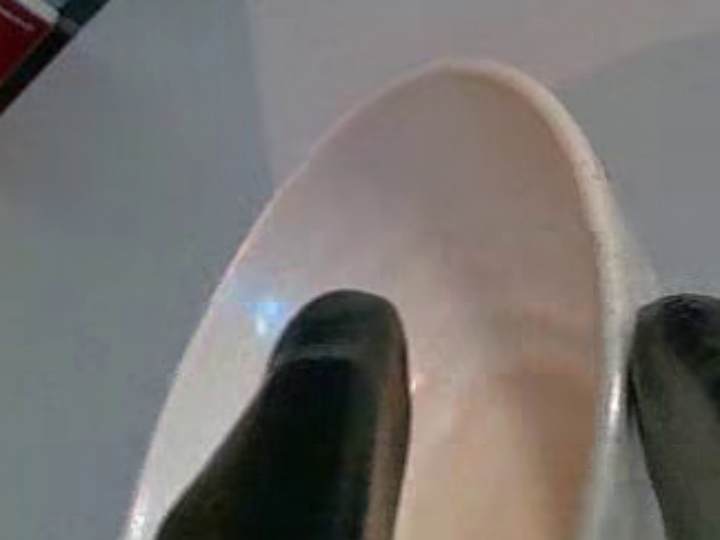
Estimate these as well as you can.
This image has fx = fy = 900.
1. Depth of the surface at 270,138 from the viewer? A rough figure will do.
Maybe 0.36 meters.
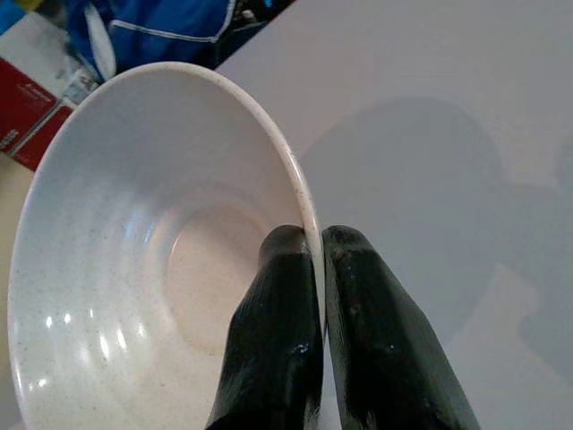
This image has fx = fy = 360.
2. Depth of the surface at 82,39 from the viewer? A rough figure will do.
Maybe 0.60 meters.
